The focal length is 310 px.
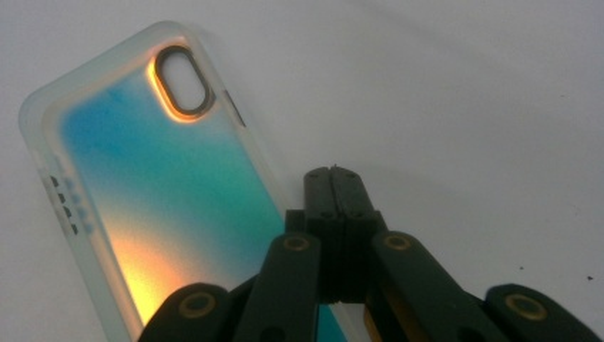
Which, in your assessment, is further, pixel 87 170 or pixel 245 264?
pixel 87 170

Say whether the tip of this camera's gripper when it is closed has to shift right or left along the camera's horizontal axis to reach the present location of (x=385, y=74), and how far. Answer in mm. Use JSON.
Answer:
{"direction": "right", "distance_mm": 25}

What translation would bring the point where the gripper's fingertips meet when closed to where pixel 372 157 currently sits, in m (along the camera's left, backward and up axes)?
(-0.019, -0.008, 0.012)

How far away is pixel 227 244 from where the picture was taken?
0.337 feet

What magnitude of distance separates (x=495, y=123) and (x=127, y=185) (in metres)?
0.147

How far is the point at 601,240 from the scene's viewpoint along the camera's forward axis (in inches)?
4.36

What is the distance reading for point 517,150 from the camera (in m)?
0.117

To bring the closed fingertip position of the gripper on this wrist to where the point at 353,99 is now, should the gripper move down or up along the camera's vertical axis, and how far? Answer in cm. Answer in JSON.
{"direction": "up", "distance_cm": 3.5}

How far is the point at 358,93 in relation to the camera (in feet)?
0.407

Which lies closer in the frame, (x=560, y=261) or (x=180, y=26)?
(x=560, y=261)

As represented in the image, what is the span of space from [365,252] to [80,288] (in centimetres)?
11.4

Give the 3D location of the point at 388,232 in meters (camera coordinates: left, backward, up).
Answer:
(-0.021, -0.075, -0.015)

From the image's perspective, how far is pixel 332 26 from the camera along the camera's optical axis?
128 millimetres

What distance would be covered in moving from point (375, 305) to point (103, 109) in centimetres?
12.9

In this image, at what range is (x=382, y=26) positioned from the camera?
127 mm

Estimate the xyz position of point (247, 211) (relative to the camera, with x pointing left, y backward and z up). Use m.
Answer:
(0.020, -0.114, -0.015)

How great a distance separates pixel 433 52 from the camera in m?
0.125

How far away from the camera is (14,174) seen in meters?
0.127

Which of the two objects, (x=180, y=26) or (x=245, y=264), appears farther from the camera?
(x=180, y=26)

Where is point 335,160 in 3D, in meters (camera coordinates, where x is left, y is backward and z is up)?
(-0.013, -0.121, 0.004)

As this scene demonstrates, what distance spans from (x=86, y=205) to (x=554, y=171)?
0.183 m

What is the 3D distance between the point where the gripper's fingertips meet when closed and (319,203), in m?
0.031

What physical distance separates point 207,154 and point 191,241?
0.113ft

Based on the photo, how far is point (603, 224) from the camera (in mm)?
111
